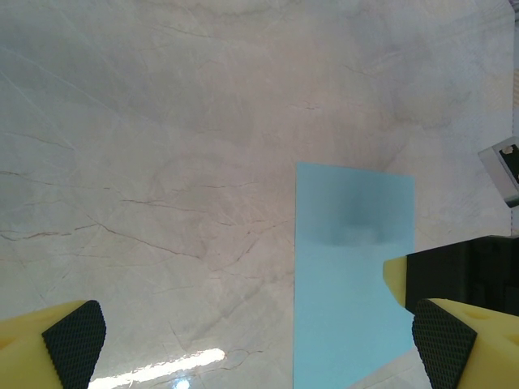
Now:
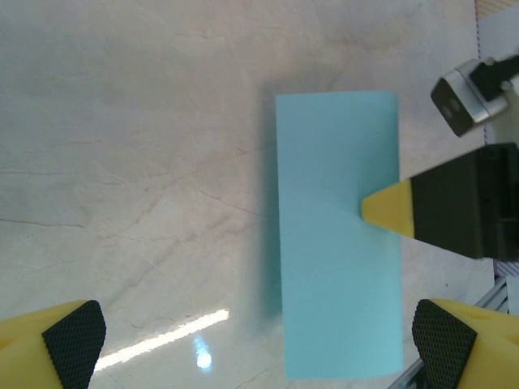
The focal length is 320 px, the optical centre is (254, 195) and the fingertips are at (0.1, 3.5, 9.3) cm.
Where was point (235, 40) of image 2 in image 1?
[329, 112]
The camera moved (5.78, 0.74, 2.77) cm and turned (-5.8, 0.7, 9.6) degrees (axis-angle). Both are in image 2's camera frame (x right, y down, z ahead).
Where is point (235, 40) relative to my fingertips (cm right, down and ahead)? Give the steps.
In image 1: (329, 112)
Lens distortion: small
Without the rotation = (329, 112) rotated by (5.8, -0.7, -9.6) degrees = (309, 65)
Parallax in x = 309 − 235 = 74 px
Pixels from centre = 309 − 254 = 55 px
Depth = (focal length × move right − pixels from centre × move ahead) ÷ parallax = (320 × 5.78 − 55 × 2.77) ÷ 74 = (1849.6 − 152.35) ÷ 74 = 1697.25 ÷ 74 = 22.9 cm
Right of the camera ≈ -1.4 cm
Down from the camera ≈ -11.3 cm
From the fingertips = (right, down, depth) − fingertips = (-1.4, -11.3, 22.9) − (0.1, 3.5, 9.3) = (-1.5, -14.8, 13.6) cm
Between the fingers? no
